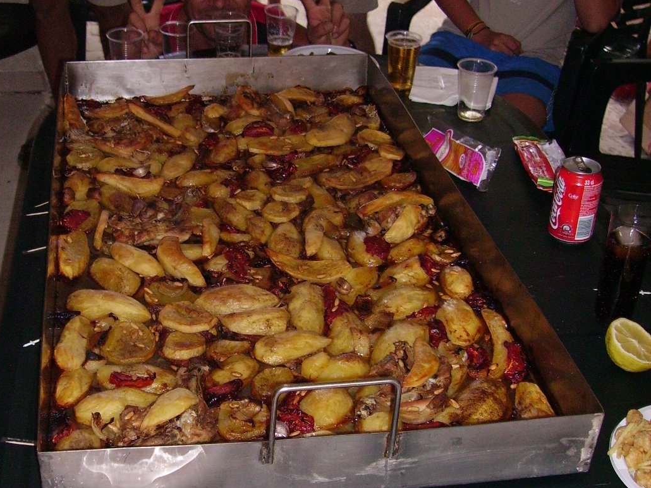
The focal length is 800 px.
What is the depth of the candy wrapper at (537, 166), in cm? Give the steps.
Opposite edges: (520, 136), (550, 191)
Actual span ≈ 19.6 cm
Span in pixels = √((550 - 520)² + (191 - 136)²) = 63 px
Distance from the camera = focal length × actual span / span in pixels = 800 × 19.6 / 63 = 248.9 cm
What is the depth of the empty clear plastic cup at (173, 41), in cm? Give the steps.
Opposite edges: (173, 20), (173, 58)
Actual span ≈ 16.1 cm
Span in pixels = 58 - 20 = 38 px
Distance from the camera = focal length × actual span / span in pixels = 800 × 16.1 / 38 = 338.9 cm
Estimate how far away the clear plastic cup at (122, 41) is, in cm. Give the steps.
Opposite edges: (106, 37), (143, 37)
Actual span ≈ 13.8 cm
Span in pixels = 143 - 106 = 37 px
Distance from the camera = focal length × actual span / span in pixels = 800 × 13.8 / 37 = 298.4 cm
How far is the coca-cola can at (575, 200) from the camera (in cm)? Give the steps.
Opposite edges: (584, 156), (566, 243)
Actual span ≈ 23.5 cm
Span in pixels = √((584 - 566)² + (243 - 156)²) = 89 px
Distance from the camera = focal length × actual span / span in pixels = 800 × 23.5 / 89 = 211.2 cm
